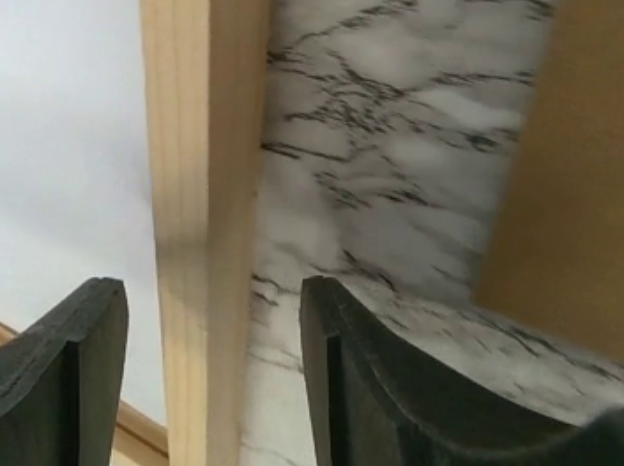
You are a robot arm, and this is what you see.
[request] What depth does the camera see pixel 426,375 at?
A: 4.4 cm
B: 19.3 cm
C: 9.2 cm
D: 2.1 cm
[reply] C
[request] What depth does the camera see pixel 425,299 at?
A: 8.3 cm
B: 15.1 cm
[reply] B
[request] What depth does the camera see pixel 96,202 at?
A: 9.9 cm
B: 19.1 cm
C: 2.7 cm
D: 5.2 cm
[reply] B
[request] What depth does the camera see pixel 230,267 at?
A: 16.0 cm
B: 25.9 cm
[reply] A
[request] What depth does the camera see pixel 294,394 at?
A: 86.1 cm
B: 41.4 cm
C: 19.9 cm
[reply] C
